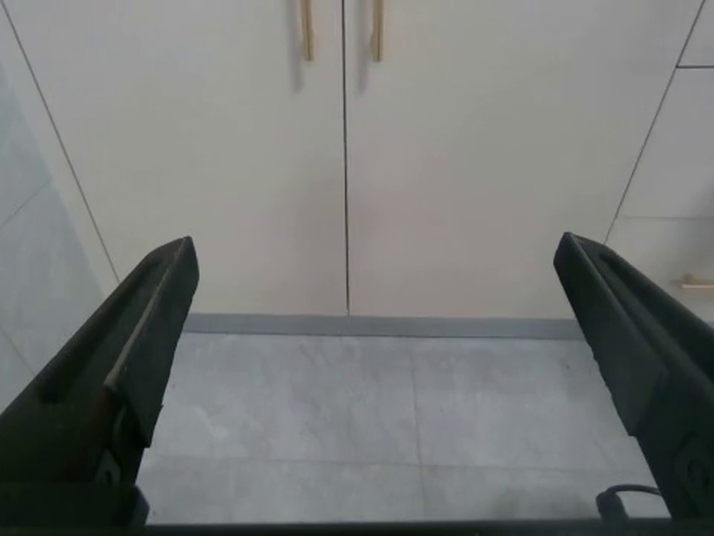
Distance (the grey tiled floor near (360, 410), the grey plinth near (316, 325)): 20.5 cm
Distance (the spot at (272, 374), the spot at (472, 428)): 38.7 cm
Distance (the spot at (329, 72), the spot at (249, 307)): 45.6 cm
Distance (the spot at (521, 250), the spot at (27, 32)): 76.1 cm
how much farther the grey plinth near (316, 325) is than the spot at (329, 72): 38.2 cm
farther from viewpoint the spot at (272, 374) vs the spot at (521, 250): the spot at (272, 374)
